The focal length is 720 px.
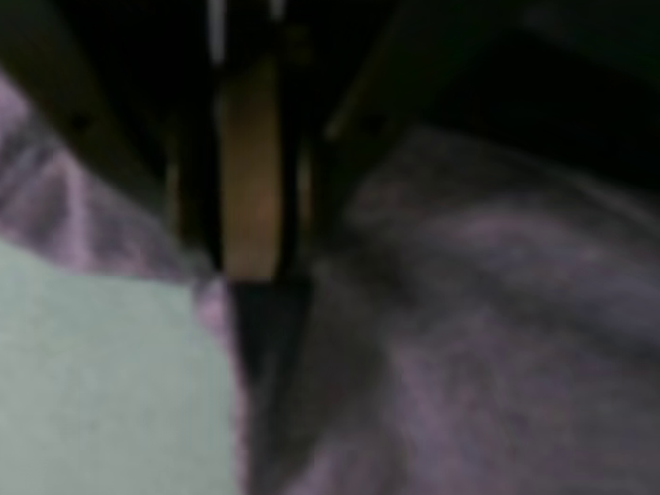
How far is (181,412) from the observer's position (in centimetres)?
19.0

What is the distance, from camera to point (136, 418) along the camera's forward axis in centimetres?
19.3

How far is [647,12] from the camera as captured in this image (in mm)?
137

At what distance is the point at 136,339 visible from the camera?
0.610 feet

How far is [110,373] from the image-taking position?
0.19 meters

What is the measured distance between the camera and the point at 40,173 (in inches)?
6.23

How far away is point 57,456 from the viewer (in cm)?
19.9
